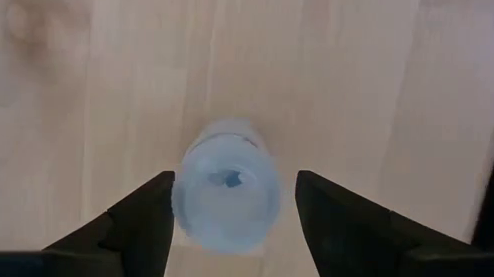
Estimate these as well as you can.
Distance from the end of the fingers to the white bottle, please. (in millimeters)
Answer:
~18 millimetres.
